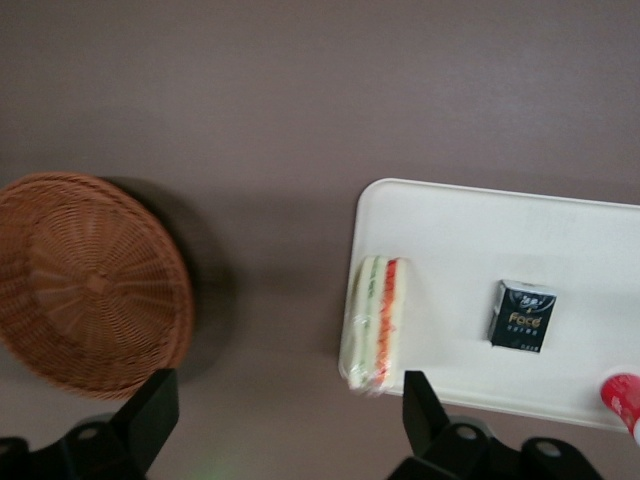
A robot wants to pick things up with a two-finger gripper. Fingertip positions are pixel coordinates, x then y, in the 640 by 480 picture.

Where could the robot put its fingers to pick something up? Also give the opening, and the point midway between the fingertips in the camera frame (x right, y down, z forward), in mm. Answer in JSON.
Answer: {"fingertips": [[484, 285], [557, 313]], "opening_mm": 87, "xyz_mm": [223, 61, 435]}

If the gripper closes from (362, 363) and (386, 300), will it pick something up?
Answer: No

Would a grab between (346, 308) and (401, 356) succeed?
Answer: No

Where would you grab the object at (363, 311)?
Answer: [[338, 331], [407, 342]]

